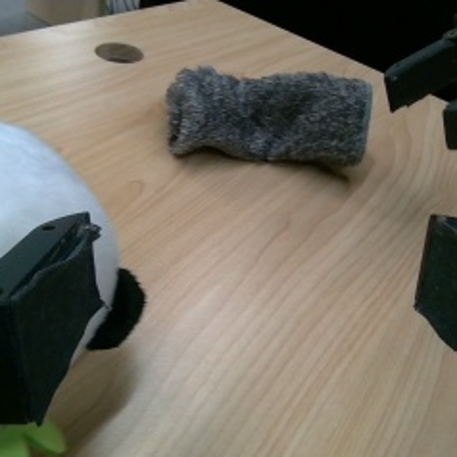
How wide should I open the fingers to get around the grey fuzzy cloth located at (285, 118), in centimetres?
roughly 6.3 cm
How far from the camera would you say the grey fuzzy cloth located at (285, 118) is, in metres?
roughly 0.318 m
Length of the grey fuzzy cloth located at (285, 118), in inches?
roughly 5.7 in
